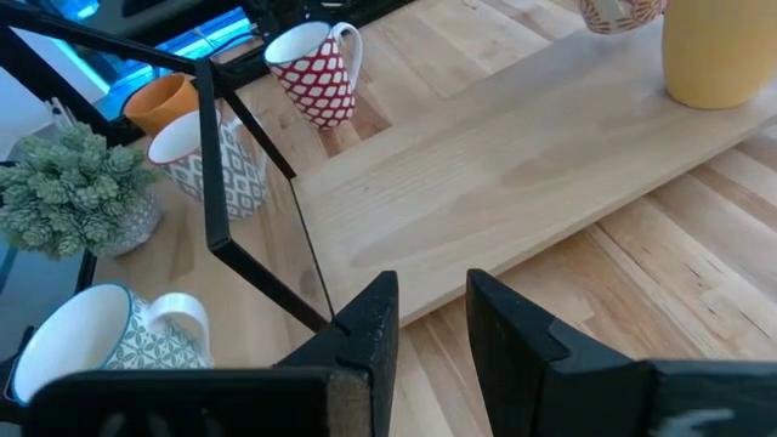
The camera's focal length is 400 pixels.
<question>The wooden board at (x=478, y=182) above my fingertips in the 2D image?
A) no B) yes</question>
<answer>B</answer>
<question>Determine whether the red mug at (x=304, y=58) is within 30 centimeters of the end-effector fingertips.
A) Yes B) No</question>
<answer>B</answer>
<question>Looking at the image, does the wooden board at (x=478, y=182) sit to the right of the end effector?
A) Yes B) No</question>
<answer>A</answer>
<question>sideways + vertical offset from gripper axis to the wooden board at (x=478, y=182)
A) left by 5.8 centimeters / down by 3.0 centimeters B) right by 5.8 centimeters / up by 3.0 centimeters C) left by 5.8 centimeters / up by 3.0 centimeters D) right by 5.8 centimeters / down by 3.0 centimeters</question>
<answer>D</answer>
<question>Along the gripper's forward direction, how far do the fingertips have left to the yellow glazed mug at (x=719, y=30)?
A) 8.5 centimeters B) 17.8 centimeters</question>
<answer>B</answer>
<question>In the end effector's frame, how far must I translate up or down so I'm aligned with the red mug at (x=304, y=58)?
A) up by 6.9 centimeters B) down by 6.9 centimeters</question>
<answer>A</answer>
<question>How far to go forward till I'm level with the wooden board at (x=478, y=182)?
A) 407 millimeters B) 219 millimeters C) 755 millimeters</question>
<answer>B</answer>
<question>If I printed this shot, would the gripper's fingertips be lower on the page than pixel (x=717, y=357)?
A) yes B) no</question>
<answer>B</answer>
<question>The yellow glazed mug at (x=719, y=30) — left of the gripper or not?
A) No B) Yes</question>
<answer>A</answer>
